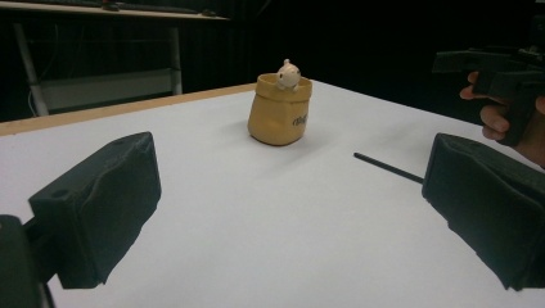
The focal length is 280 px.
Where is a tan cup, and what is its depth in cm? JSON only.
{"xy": [279, 113], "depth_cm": 34.6}
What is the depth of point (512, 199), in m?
0.062
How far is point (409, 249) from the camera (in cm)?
22.2
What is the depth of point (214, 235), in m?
0.215
